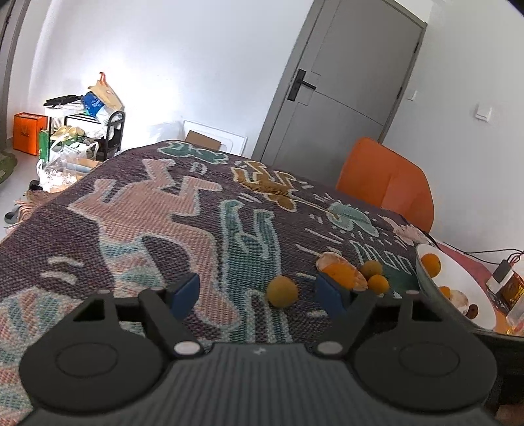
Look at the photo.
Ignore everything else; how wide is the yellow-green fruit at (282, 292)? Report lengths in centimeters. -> 2.6 centimeters
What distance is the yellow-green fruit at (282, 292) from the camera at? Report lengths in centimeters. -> 19.1 centimeters
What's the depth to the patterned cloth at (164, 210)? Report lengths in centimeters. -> 25.2 centimeters
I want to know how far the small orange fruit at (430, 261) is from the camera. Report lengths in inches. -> 12.7 inches
